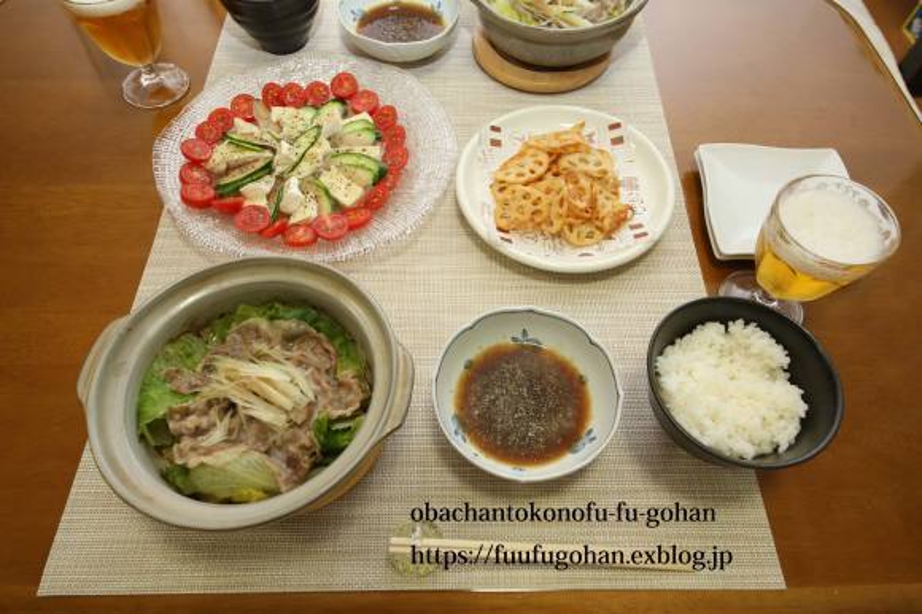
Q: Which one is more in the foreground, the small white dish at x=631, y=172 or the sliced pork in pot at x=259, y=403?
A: the sliced pork in pot
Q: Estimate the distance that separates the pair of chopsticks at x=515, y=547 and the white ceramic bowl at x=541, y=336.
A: roughly 16.2 cm
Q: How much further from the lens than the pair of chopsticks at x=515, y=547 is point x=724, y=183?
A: roughly 16.5 cm
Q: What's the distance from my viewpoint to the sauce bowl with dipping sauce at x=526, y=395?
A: roughly 54.6 cm
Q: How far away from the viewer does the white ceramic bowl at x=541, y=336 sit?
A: roughly 56.5 cm
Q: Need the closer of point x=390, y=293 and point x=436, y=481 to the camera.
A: point x=436, y=481
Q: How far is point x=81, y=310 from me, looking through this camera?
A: roughly 61.0 cm
